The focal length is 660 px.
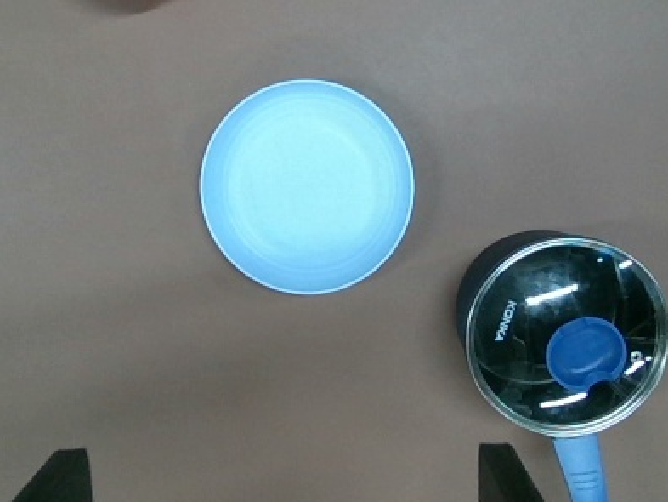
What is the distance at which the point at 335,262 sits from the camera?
0.64m

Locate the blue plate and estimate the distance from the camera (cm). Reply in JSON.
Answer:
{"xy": [306, 186], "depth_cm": 62.9}

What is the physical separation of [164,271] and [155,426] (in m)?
0.16

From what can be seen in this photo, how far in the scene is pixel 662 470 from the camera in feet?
2.20

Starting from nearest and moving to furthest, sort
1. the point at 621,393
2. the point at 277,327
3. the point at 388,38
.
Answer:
the point at 621,393
the point at 388,38
the point at 277,327

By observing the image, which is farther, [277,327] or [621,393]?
[277,327]

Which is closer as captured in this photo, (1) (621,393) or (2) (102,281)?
(1) (621,393)

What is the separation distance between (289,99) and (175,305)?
23.1 cm

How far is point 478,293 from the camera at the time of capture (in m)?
0.56

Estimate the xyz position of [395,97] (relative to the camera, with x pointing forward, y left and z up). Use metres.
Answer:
(0.620, -0.058, 0.146)

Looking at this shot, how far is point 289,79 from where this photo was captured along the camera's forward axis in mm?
619

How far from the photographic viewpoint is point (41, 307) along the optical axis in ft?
2.15

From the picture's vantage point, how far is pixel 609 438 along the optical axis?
0.67 m

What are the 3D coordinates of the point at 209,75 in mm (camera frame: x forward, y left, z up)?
(620, 119, 168)

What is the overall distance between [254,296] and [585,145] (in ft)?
1.15

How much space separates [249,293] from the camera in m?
0.65

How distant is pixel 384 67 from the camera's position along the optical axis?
24.23 inches

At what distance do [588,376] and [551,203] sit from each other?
0.18 metres
